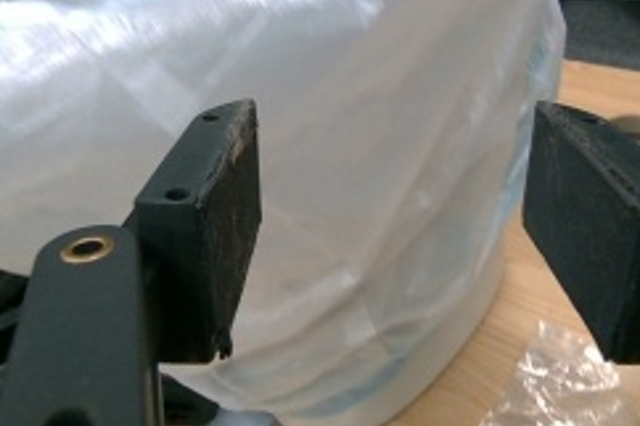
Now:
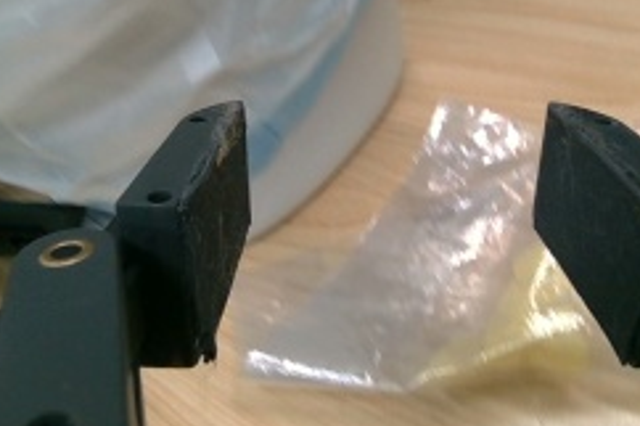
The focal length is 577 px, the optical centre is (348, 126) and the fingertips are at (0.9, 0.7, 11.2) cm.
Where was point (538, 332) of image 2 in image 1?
out of view
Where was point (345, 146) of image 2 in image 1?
[451, 353]
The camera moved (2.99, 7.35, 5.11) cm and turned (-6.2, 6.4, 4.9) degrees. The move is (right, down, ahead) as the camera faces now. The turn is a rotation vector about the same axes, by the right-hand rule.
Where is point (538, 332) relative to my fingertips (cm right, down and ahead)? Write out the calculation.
Same point in image 1: out of view, so can't triangulate
Estimated depth ≈ 17.8 cm
Right of the camera = (x − centre x) × depth ÷ focal length = (538 − 348) × 17.8 ÷ 577 = 5.9 cm
Down from the camera = (y − centre y) × depth ÷ focal length = (332 − 126) × 17.8 ÷ 577 = 6.4 cm
From the fingertips = (right, down, depth) − fingertips = (5.9, 6.4, 17.8) − (0.9, 0.7, 11.2) = (5.0, 5.7, 6.6) cm
Between the fingers? no
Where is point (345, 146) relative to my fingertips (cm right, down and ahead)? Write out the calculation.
Same point in image 1: (451, 353)
Lens distortion: small
With the camera's turn undone = (451, 353) rotated by (6.2, -6.4, -4.9) degrees = (399, 275)
Disparity in y = 275 − 146 = 129 px
Pixels from centre = 275 − 126 = 149 px
Depth = (focal length × move down − pixels from centre × move ahead) ÷ disparity = (577 × 7.35 − 149 × 5.11) ÷ 129 = (4240.95 − 761.39) ÷ 129 = 3479.56 ÷ 129 = 27.0 cm
Right of the camera = (x − centre x) × depth ÷ focal length = (345 − 348) × 27.0 ÷ 577 = -0.1 cm
Down from the camera = (y − centre y) × depth ÷ focal length = (146 − 126) × 27.0 ÷ 577 = 0.9 cm
From the fingertips = (right, down, depth) − fingertips = (-0.1, 0.9, 27.0) − (0.9, 0.7, 11.2) = (-1.0, 0.2, 15.8) cm
Between the fingers? no
